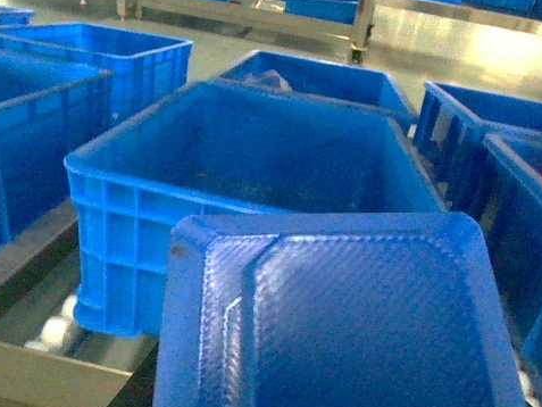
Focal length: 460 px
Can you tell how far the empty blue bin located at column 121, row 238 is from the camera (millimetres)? 376 mm
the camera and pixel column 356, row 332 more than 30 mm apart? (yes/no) yes
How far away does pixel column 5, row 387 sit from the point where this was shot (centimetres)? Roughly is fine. 39 cm
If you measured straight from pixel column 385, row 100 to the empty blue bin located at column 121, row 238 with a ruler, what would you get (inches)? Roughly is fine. 32 in
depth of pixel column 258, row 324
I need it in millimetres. 62 mm
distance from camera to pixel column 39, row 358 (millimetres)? 369 mm
